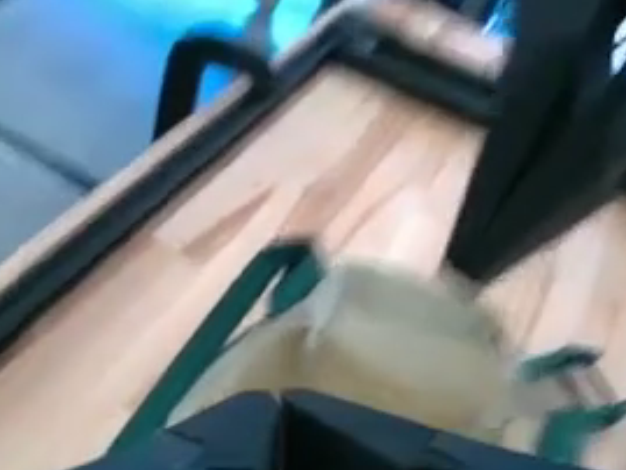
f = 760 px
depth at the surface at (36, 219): 161 centimetres
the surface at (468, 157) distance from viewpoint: 65 centimetres
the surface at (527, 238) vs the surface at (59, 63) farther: the surface at (59, 63)
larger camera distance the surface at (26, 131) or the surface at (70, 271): the surface at (26, 131)
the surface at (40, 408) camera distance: 37 centimetres
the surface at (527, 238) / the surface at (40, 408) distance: 29 centimetres
